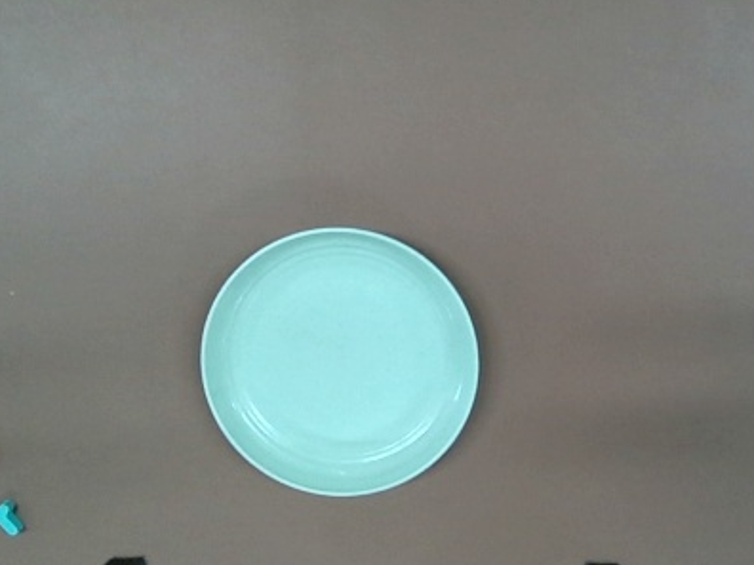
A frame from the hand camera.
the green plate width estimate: 8 in
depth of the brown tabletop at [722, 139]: 20 in
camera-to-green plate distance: 21 in
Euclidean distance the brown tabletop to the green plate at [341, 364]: 12 in
